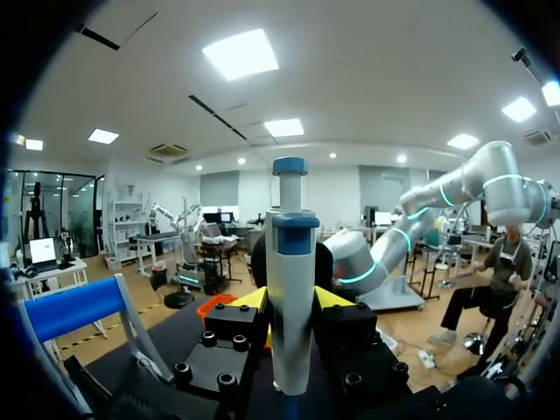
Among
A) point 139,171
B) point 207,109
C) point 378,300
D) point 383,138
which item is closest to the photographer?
point 378,300

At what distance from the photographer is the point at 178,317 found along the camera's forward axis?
54.5 centimetres

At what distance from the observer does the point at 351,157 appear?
4.419 meters

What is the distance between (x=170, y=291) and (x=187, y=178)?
4.573 meters

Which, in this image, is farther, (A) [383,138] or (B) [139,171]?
(B) [139,171]

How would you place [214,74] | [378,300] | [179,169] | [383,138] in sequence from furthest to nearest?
1. [179,169]
2. [383,138]
3. [378,300]
4. [214,74]

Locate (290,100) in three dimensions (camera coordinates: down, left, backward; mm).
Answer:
(-1580, -13, -2107)

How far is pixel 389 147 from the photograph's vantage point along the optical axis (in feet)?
11.074

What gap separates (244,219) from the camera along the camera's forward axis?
18.843 ft

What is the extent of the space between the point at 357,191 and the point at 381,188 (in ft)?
2.480

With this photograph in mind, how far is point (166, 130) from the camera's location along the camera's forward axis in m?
2.441

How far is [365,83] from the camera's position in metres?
1.603

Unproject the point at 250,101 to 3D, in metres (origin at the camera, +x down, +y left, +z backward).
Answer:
(-1.574, 0.515, -2.101)

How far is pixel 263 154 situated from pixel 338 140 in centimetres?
176.9

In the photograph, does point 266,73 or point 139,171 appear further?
point 139,171

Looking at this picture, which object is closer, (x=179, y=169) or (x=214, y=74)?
(x=214, y=74)

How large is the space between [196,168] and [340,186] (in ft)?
14.259

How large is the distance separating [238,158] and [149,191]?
8.796 feet

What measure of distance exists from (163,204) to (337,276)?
18.469ft

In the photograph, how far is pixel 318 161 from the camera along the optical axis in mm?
4904

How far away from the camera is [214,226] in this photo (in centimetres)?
268.9

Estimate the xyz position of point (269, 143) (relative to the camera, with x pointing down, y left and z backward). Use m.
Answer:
(-1.620, 0.407, -3.718)

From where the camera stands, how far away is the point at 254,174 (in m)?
5.664
